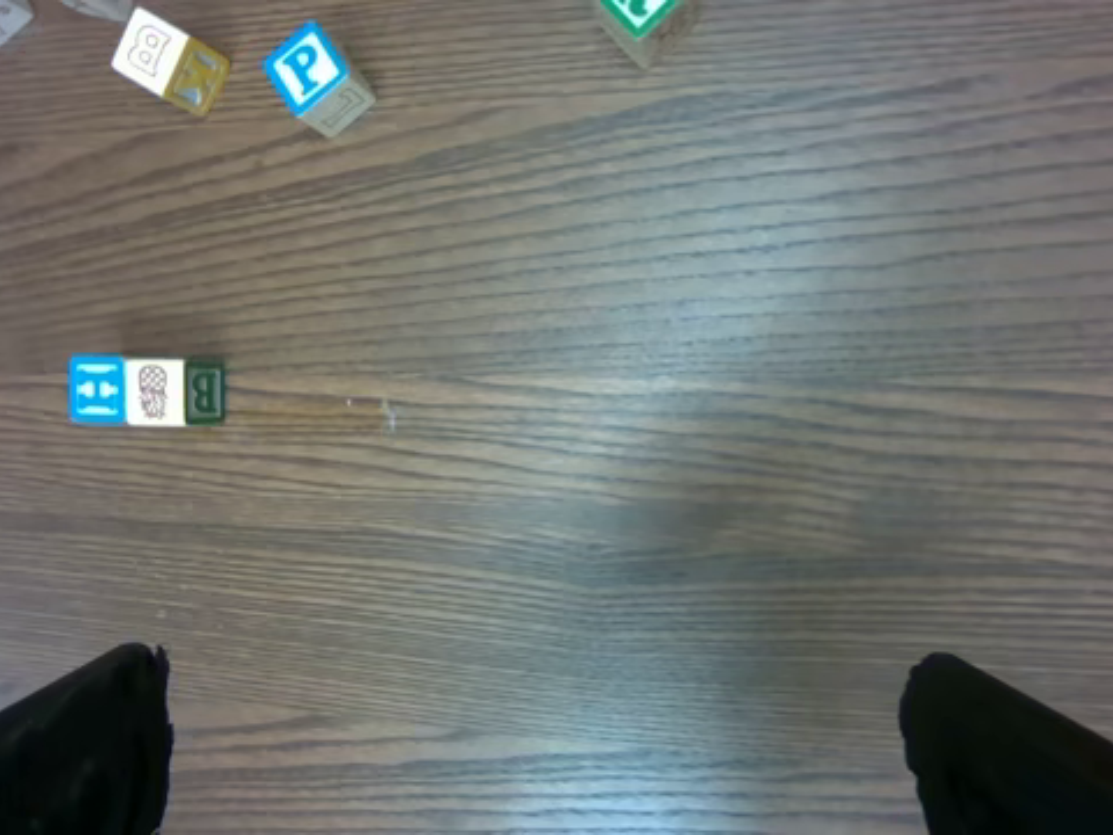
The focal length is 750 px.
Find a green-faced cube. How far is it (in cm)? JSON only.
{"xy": [205, 369], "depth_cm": 34.9}
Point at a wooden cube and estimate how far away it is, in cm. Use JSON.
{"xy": [328, 96], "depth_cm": 31.9}
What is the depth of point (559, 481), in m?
0.333
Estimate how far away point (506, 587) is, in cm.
34.0
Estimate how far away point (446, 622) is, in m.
0.347
